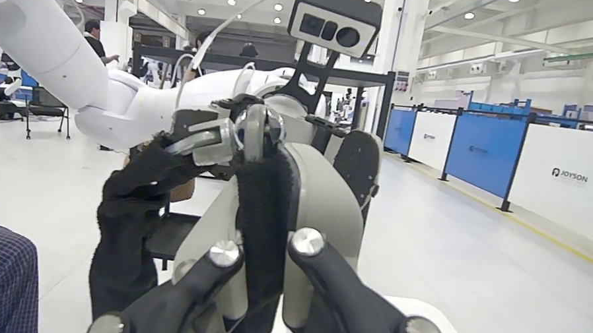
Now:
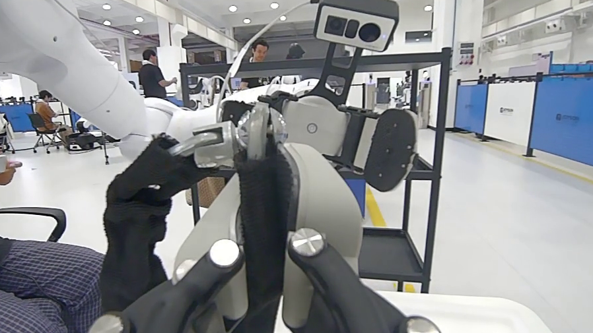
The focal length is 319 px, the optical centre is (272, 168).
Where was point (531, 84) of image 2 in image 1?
[452, 117]
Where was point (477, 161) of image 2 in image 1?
[400, 179]
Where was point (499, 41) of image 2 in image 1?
[430, 75]
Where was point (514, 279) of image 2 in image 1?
[423, 287]
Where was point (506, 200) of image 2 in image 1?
[422, 216]
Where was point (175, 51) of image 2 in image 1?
[121, 29]
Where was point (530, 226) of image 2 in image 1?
[440, 241]
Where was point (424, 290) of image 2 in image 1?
hidden
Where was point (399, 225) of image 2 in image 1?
hidden
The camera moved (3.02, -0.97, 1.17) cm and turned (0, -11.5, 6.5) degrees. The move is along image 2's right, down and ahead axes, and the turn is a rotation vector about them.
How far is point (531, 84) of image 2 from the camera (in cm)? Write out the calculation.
Same point in image 1: (452, 117)
Lens distortion: too large to triangulate
Depth by eye: about 388.5 cm
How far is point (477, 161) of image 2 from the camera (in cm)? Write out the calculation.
Same point in image 1: (400, 179)
Lens distortion: too large to triangulate
Depth by eye: about 381.9 cm
